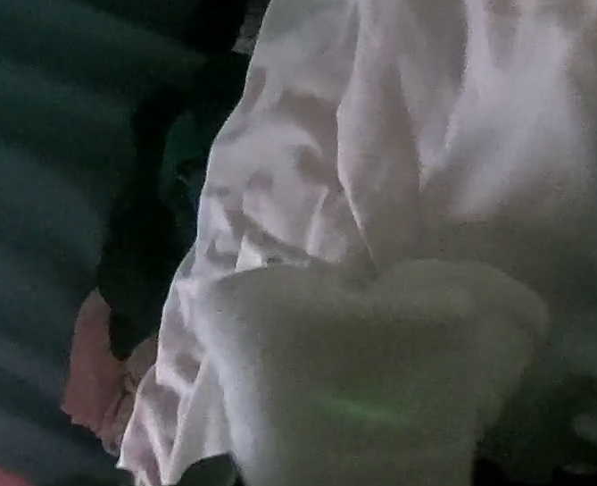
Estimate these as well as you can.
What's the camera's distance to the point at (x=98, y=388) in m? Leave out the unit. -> 1.158
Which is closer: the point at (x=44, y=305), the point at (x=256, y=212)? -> point at (x=256, y=212)
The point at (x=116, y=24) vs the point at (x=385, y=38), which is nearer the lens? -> point at (x=385, y=38)
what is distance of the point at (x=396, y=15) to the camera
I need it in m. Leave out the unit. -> 0.289
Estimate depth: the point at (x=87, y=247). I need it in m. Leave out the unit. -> 1.227
